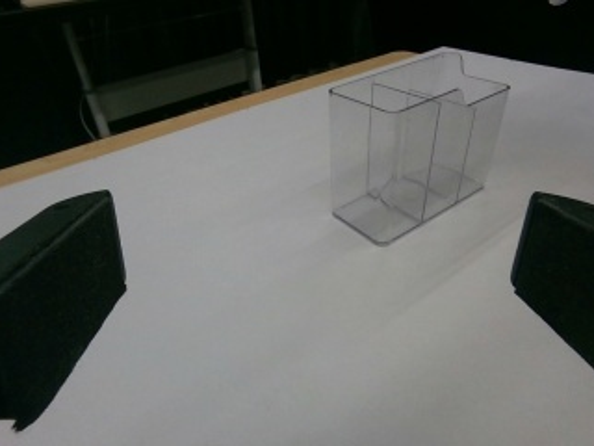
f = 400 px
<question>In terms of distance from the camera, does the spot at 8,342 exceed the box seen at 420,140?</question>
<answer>No</answer>
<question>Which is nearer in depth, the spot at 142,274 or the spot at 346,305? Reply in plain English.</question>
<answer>In the comparison between the spot at 142,274 and the spot at 346,305, the closer to the camera is the spot at 346,305.</answer>
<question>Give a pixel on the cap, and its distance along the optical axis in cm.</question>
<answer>I'd need a view that shows the cap, and this one doesn't.</answer>
